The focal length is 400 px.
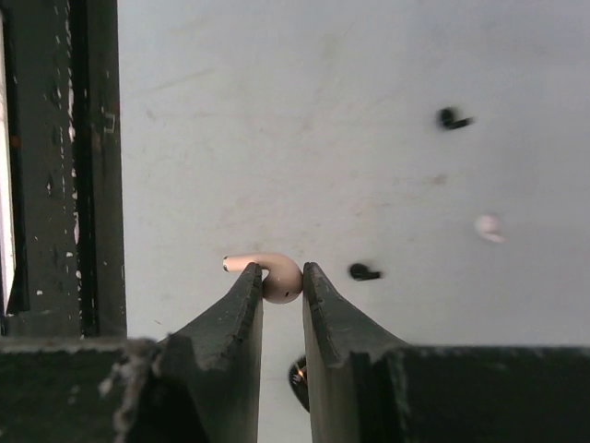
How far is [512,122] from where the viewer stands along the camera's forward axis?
1.160 feet

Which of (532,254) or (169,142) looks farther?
(532,254)

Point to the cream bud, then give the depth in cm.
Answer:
[286, 278], 14.2 cm

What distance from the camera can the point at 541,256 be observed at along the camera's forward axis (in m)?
0.369

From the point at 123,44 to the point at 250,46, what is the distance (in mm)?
98

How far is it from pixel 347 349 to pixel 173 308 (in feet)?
0.923

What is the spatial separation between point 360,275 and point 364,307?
0.104 ft

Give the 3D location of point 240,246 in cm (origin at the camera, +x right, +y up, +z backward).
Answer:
(-4.6, -2.1, -32.9)

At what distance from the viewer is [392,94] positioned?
33.6 centimetres

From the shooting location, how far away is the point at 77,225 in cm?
30.9

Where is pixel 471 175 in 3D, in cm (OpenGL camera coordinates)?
(15.5, 4.0, -35.3)

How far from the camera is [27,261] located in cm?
30.4

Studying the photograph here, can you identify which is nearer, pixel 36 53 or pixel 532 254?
pixel 36 53

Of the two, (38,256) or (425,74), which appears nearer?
(38,256)

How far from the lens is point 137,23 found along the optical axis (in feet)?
0.993

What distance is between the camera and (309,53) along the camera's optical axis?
12.73 inches

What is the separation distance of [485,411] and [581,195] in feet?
1.385

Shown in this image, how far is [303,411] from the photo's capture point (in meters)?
0.350
